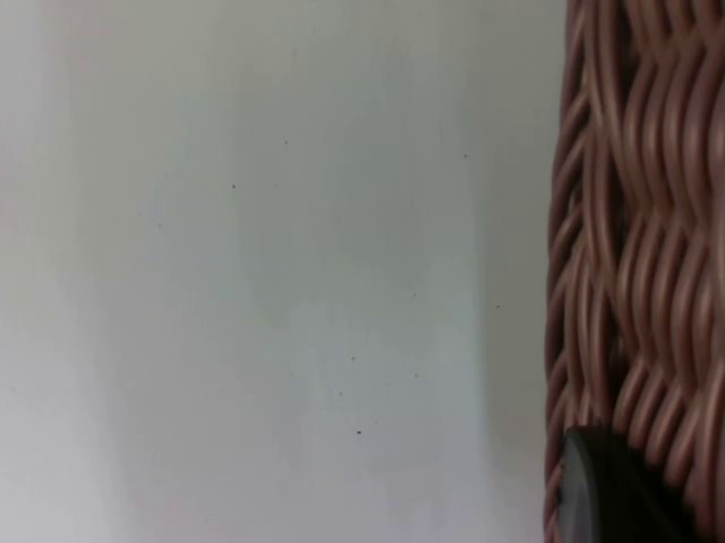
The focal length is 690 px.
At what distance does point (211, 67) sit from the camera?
20.4cm

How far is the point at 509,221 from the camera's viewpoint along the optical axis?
249mm

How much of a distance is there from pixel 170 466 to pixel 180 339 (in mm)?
39

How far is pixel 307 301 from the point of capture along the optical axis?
0.732ft

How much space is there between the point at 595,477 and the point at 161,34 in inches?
6.39

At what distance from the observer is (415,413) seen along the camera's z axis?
243 millimetres

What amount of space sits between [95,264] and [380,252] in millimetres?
88

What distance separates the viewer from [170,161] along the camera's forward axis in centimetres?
20.3

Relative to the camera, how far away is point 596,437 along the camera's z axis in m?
0.135

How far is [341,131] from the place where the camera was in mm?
221

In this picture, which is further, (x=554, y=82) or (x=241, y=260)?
(x=554, y=82)

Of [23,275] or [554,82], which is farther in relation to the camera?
[554,82]

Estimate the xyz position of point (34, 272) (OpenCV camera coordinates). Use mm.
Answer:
(-91, -3, 192)

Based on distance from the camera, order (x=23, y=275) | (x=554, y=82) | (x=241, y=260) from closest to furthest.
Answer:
(x=23, y=275) < (x=241, y=260) < (x=554, y=82)

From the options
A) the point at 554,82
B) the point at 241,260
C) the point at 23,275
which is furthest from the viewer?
the point at 554,82

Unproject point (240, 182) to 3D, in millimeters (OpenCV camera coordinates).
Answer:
(-38, -31, 211)

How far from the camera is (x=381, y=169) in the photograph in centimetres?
22.8

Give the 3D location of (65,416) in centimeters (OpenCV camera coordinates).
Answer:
(-8.6, 3.8, 19.9)

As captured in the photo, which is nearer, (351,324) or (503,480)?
(351,324)

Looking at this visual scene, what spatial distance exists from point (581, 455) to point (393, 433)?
119 millimetres

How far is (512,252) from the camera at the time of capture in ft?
0.823

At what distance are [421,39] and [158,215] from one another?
0.102m

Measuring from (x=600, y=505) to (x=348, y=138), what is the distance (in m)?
0.144
